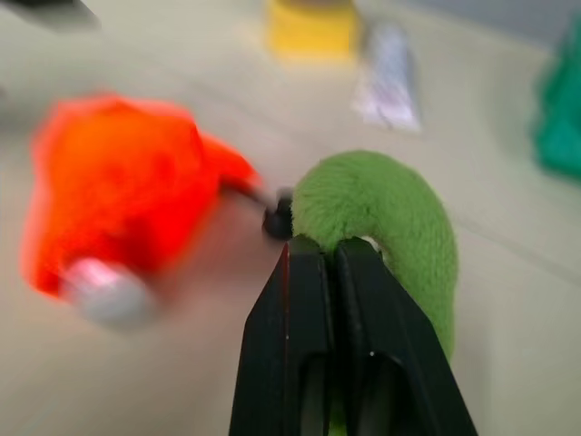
From where this photo was taken, how far away is the surface at <483, 232>? (Unit: cm)
24.8cm.

I want to know how far the surface at <62, 317> is from the camera. (Unit: cm)
17.9cm.

is the surface at <391, 163> closer than 5cm to the camera
(yes/no)
No.

